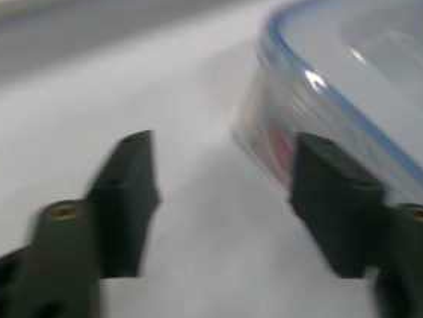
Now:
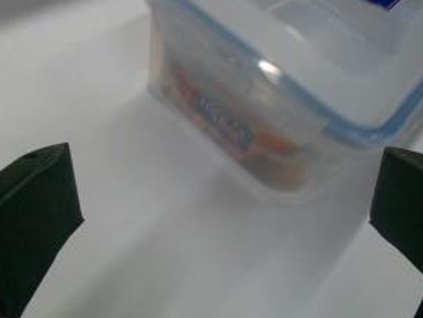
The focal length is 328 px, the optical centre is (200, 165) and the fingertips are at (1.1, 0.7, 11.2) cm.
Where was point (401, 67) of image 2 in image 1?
out of view
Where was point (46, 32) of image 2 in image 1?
[126, 66]
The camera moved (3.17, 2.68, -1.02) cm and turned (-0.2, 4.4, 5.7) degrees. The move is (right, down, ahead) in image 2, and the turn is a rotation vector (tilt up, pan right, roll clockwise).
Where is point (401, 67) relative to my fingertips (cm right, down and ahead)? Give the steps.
Match in image 1: out of view, so can't triangulate
Estimated depth ≈ 13.3 cm
Right of the camera = (x - centre x) * depth / focal length = (401 - 200) * 13.3 / 328 = 8.2 cm
Down from the camera = (y - centre y) * depth / focal length = (67 - 165) * 13.3 / 328 = -4.0 cm
From the fingertips = (right, down, depth) - fingertips = (8.2, -4.0, 13.3) - (1.1, 0.7, 11.2) = (7.1, -4.7, 2.1) cm
Between the fingers? no
